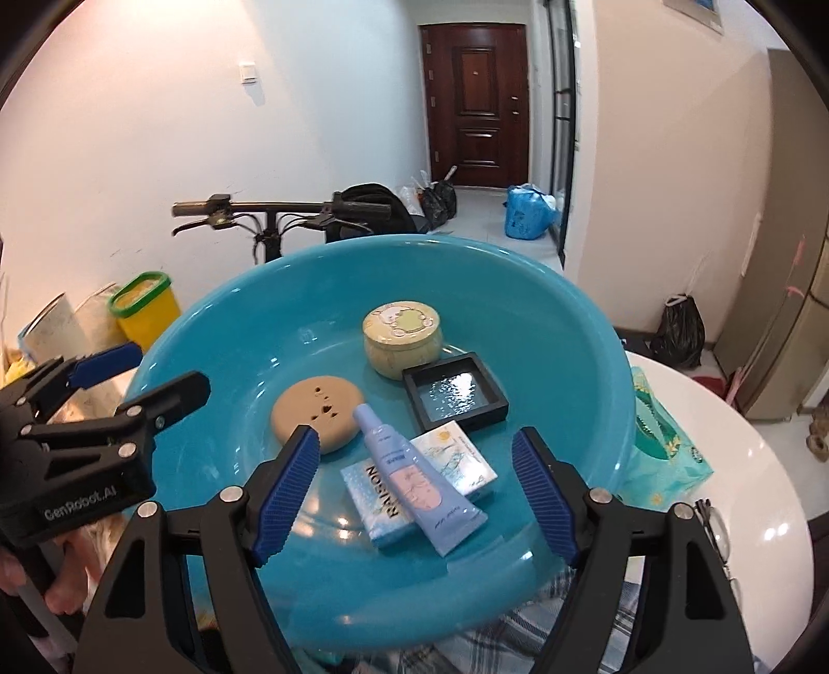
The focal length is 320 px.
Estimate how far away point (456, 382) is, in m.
0.26
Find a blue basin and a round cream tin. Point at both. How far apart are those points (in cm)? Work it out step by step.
Blue basin: at (597, 357), depth ≈ 16.4 cm
Round cream tin: at (403, 340), depth ≈ 26.3 cm
Offset across the image ≈ 11.6 cm
Depth offset = 26.3 - 16.4 = 9.9 cm
Total distance = sqrt(offset across the image^2 + depth offset^2) = sqrt(11.6^2 + 9.9^2) = 15.3 cm
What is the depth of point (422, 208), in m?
2.47
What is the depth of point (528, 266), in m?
0.24
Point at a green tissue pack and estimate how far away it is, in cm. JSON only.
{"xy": [658, 441], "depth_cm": 16.1}
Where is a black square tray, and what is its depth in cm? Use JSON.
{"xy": [454, 397], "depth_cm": 24.4}
